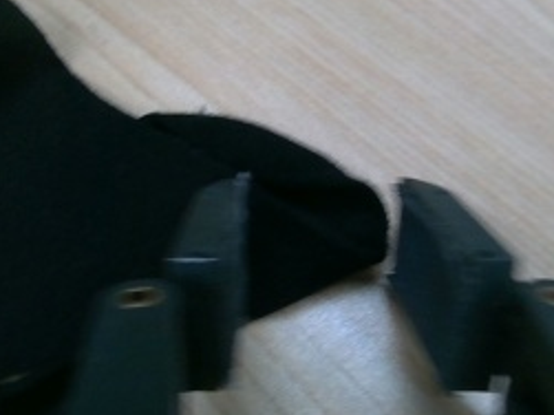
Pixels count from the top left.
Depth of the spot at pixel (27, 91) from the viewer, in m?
Roughly 0.141 metres from the viewpoint.
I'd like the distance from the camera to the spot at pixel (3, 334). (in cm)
Roughly 9.6 centimetres.
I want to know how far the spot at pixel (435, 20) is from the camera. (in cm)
Looks like 14.7 centimetres.
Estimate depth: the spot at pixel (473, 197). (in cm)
I'd say 11.9 centimetres.
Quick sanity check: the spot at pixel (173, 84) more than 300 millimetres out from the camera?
no
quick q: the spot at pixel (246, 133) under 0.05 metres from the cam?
no
